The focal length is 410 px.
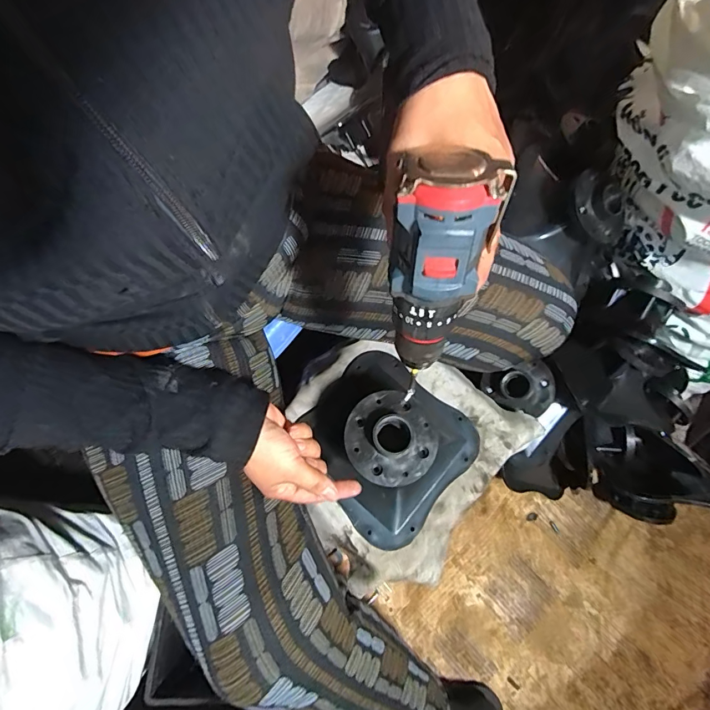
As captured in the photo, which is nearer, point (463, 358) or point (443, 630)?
point (463, 358)

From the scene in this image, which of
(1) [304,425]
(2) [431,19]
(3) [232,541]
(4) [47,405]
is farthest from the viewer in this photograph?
(1) [304,425]

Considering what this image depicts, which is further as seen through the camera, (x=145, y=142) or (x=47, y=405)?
(x=47, y=405)

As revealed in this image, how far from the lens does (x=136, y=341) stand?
35.1cm

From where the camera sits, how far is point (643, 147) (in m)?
0.480

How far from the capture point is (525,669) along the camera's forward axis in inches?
25.23

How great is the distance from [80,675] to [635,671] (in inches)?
29.20

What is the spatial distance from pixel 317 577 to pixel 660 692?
579mm

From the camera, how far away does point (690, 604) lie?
24.98 inches

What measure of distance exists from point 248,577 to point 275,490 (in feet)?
0.247

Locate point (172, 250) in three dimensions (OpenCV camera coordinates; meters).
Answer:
(-0.100, -0.057, 0.224)

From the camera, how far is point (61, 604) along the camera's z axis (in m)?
0.410

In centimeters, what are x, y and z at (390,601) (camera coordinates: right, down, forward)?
(5.8, 40.6, 67.2)

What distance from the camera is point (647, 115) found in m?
0.458

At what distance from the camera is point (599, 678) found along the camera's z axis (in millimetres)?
624

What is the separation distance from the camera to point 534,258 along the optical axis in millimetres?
460

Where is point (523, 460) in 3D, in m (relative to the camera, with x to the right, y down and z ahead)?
(0.260, 0.162, 0.630)

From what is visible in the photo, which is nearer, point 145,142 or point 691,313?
point 145,142

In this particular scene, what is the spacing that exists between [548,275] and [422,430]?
0.221 metres

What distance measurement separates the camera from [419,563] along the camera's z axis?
18.15 inches

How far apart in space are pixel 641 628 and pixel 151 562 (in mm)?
730

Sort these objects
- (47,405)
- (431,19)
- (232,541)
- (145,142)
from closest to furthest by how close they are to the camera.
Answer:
(145,142) < (431,19) < (47,405) < (232,541)

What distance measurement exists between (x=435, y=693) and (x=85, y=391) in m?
0.526
